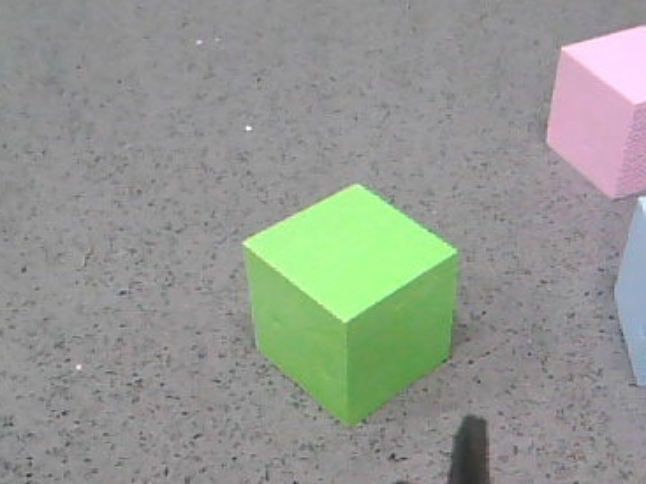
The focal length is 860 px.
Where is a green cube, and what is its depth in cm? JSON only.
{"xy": [352, 284], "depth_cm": 32.2}
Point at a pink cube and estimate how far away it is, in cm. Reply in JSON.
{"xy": [634, 97], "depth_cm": 43.3}
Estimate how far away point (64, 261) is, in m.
0.411
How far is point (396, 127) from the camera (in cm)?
51.0
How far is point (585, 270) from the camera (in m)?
0.432
